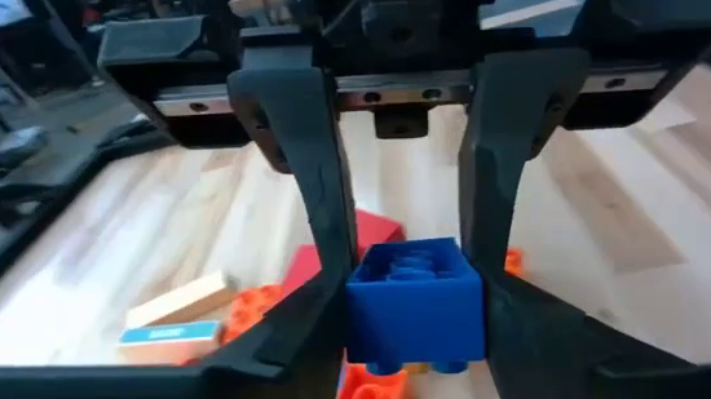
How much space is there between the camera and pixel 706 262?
8.75 inches

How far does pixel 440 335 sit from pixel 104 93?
495.2cm

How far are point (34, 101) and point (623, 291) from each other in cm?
513.5

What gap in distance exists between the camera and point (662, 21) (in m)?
0.112

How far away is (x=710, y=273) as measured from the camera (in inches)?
8.53

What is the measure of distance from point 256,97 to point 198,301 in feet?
0.724

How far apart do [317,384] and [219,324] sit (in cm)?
20.8

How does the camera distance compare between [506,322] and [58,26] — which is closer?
[506,322]

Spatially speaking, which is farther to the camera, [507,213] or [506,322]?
[507,213]

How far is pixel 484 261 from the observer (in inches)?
4.43

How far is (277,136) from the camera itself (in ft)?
0.407

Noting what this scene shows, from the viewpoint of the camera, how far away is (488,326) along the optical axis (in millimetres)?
92

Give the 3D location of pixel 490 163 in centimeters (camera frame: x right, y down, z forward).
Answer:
(3.8, -1.0, 11.5)

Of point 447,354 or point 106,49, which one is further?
point 106,49

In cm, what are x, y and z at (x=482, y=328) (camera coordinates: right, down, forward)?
(2.8, 2.9, 9.1)

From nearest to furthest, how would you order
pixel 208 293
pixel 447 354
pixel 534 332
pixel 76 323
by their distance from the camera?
pixel 534 332
pixel 447 354
pixel 208 293
pixel 76 323

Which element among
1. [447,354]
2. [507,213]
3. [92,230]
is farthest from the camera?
[92,230]

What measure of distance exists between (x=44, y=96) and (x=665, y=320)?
16.893ft

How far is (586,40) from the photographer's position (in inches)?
5.02

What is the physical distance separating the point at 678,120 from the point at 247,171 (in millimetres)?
406

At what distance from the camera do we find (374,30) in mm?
126

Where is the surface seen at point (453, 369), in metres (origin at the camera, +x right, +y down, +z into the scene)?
(0.023, 0.039, 0.095)

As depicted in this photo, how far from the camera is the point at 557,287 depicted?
23.8 centimetres
